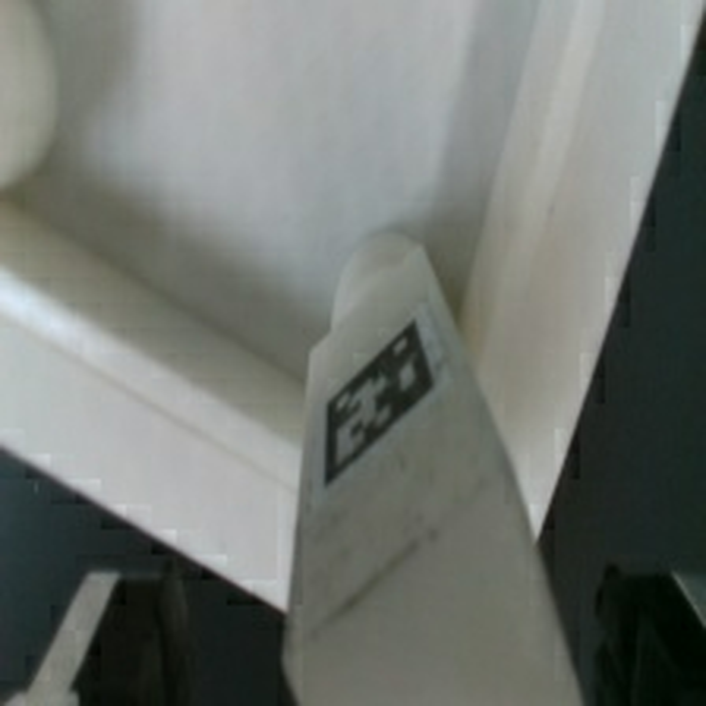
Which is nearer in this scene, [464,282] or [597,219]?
[597,219]

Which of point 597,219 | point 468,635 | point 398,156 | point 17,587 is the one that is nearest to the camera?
point 468,635

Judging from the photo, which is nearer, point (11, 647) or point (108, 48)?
point (108, 48)

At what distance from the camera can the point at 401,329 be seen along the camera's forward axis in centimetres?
9.9

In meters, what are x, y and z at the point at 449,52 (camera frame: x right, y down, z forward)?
(0.025, -0.045, 0.134)

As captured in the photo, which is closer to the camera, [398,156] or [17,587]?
[398,156]

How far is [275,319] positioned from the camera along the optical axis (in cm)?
14.7

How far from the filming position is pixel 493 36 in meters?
0.13

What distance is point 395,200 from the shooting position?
141 millimetres

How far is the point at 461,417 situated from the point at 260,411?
0.233 ft

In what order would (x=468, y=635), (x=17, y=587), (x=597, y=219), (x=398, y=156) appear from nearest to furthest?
(x=468, y=635) < (x=597, y=219) < (x=398, y=156) < (x=17, y=587)

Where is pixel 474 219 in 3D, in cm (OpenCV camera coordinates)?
(3.3, -2.1, 14.3)

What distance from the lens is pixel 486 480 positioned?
60 mm

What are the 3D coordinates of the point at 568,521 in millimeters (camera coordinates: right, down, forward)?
(69, 32, 164)

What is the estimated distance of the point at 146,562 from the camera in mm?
162

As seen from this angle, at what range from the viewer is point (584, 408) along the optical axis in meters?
0.16

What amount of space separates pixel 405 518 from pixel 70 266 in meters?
0.11

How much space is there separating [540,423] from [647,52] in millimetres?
53

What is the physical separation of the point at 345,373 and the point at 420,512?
0.133 ft

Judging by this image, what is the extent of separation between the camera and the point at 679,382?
0.512ft

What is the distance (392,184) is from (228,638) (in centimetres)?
10.2

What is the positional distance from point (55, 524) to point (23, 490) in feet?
0.04

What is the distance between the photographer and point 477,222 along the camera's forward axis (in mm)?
143
